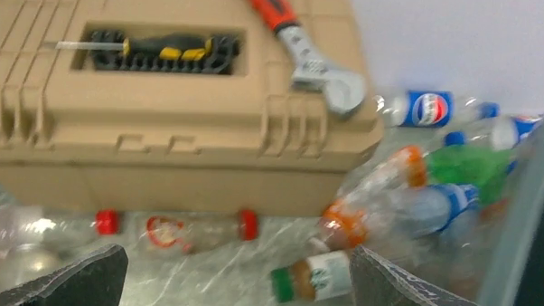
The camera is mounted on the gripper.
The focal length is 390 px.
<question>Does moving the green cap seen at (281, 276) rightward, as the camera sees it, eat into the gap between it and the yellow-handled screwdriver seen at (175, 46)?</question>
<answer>No</answer>
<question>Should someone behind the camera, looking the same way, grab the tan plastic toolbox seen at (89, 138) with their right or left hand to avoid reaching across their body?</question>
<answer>Left</answer>
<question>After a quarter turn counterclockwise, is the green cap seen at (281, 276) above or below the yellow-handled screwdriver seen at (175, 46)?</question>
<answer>Above</answer>
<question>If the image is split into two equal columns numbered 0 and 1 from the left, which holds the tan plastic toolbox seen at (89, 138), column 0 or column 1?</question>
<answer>Column 0</answer>
